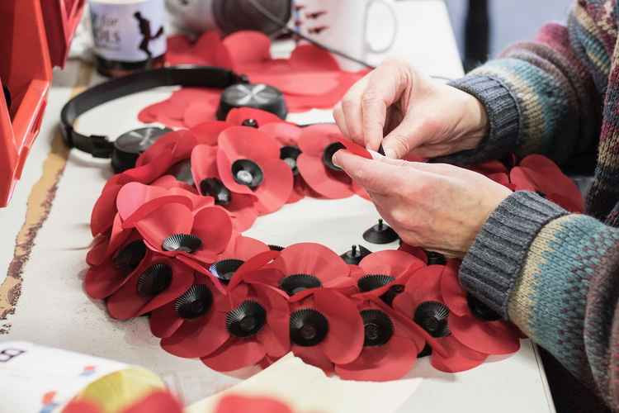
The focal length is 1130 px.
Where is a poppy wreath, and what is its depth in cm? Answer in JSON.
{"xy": [282, 286], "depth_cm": 95.4}
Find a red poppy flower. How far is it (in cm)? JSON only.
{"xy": [177, 225], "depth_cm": 99.9}
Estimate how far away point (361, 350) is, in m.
0.90
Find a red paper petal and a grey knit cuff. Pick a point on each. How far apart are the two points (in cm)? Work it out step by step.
Red paper petal: pixel (144, 305), depth ≈ 94.9 cm
Grey knit cuff: pixel (504, 248), depth ≈ 92.5 cm
Offset across the image ≈ 30.3 cm
Depth offset = 94.9 − 92.5 = 2.4 cm
Straight-line distance = √(offset across the image² + depth offset²) = √(30.3² + 2.4²) = 30.4 cm
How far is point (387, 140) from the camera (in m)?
1.07
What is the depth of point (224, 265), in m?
0.97
